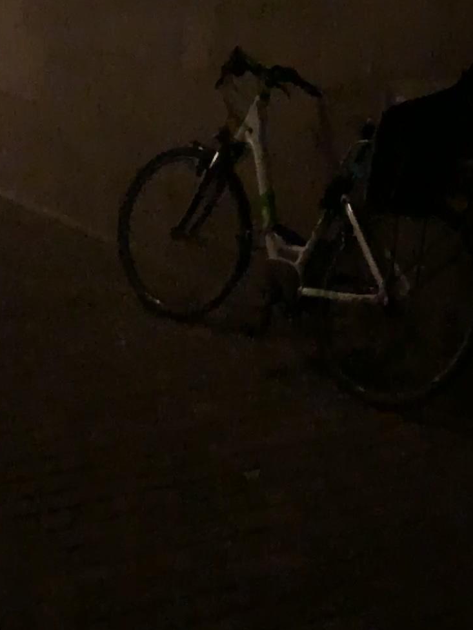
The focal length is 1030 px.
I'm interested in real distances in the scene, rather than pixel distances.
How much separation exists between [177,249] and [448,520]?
2051 millimetres

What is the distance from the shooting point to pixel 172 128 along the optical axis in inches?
197

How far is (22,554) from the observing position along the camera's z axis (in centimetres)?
250

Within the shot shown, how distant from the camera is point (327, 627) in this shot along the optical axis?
227 cm

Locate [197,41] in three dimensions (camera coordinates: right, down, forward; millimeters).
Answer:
(-183, -1254, 4810)

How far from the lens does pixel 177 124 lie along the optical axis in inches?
196

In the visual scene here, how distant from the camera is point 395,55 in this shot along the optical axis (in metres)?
3.93

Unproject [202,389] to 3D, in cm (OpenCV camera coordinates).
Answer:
(-12, 26, 355)

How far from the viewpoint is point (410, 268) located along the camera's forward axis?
12.5ft

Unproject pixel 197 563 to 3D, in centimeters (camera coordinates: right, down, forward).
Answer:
(-10, 61, 250)

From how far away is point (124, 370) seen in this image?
3.69m

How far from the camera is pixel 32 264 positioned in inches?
195

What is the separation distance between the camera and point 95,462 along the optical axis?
3003 millimetres
